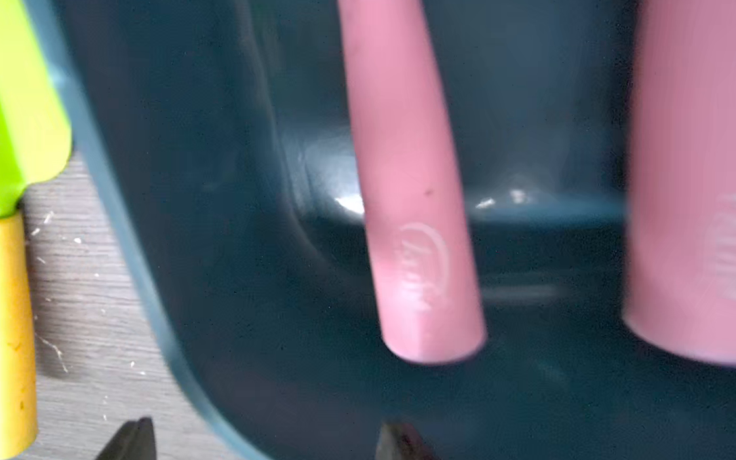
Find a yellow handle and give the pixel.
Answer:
[2,339]

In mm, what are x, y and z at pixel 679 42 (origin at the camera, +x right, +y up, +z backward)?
(59, 35, -98)

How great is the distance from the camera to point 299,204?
0.14 m

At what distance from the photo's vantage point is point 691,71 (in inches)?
3.86

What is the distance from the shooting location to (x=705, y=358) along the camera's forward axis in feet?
0.36

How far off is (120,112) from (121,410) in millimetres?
183

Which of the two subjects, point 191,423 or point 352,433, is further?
point 191,423

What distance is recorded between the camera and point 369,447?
0.387ft

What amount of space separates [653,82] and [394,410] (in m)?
0.09

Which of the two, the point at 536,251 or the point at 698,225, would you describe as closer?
the point at 698,225

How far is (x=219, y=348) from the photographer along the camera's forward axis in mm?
105

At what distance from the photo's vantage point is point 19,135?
0.14 m

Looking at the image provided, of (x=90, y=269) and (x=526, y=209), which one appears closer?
(x=526, y=209)

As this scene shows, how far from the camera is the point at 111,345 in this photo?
18.5 cm

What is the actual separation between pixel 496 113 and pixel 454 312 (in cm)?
5.2

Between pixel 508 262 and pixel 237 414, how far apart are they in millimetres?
92

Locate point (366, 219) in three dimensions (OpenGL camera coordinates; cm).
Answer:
(-0.2, 0.3, -11.5)

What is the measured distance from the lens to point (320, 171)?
139mm
